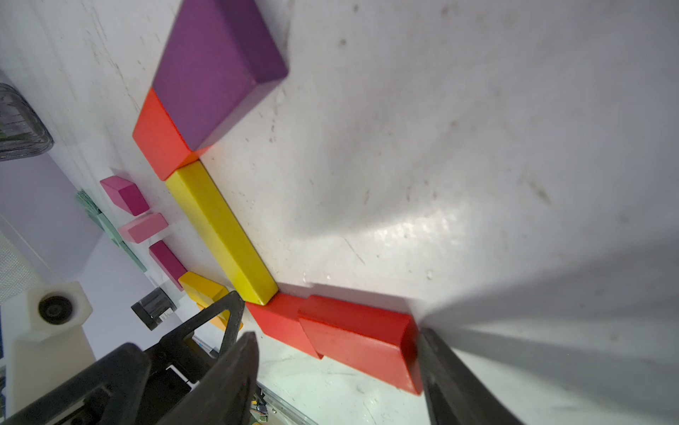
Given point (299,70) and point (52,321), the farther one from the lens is point (52,321).
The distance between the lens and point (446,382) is 2.8 inches.
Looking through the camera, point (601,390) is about 2.7 inches away.
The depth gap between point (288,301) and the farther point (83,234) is 17.5 inches.
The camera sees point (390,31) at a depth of 2.1 inches.
